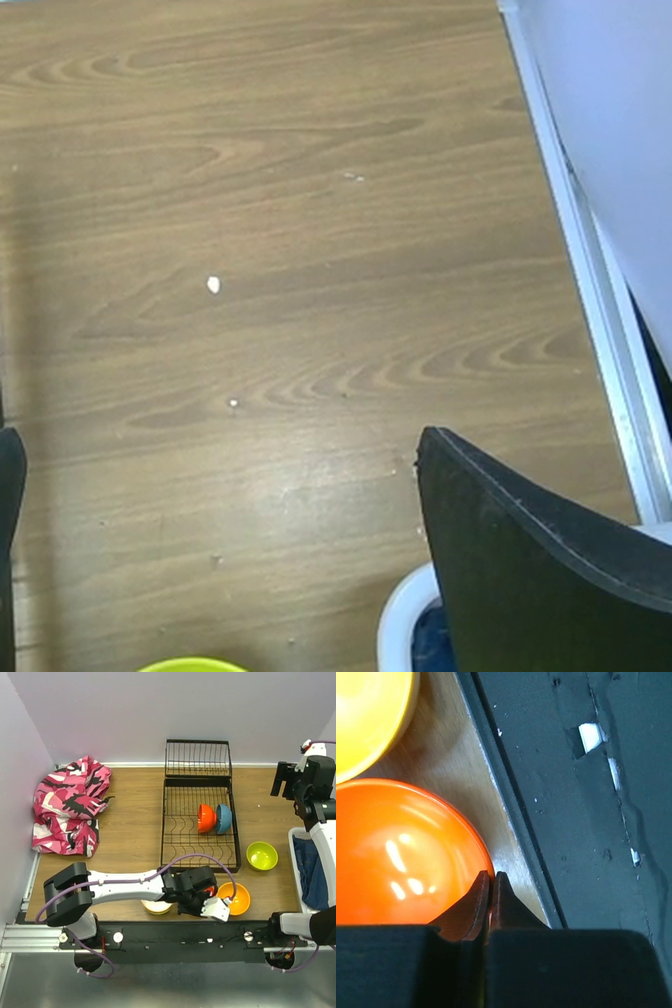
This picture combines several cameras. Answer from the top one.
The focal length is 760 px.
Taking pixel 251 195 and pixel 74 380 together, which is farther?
pixel 251 195

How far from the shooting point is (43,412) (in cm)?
42.5

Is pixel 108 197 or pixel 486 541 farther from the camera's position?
pixel 108 197

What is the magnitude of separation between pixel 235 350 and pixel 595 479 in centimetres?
22.4

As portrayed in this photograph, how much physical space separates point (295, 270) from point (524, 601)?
0.388 meters

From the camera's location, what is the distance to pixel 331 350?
45.9 centimetres

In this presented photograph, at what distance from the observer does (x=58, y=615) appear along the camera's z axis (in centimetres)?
39.6

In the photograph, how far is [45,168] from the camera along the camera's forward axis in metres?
0.466

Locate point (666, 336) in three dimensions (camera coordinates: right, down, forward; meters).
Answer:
(0.218, 0.000, 0.527)

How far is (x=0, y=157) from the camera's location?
0.464 meters

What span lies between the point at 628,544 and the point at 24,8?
0.535m

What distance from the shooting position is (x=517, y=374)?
1.545 feet

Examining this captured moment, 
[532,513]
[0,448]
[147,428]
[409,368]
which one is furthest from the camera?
[409,368]

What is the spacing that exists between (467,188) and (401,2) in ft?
0.476

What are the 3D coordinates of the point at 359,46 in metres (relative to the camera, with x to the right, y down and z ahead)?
(0.015, -0.196, 0.521)

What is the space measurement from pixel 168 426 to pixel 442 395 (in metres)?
0.163

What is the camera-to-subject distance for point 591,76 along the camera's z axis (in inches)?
21.19

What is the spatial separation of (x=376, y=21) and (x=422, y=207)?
0.141m

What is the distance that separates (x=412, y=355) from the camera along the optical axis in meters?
0.465

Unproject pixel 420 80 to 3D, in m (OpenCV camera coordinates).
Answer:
(0.056, -0.172, 0.520)

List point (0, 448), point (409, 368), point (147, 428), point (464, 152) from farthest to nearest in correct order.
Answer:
point (464, 152) > point (409, 368) > point (147, 428) > point (0, 448)

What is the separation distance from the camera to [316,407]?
448 mm

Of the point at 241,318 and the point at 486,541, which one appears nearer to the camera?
the point at 486,541
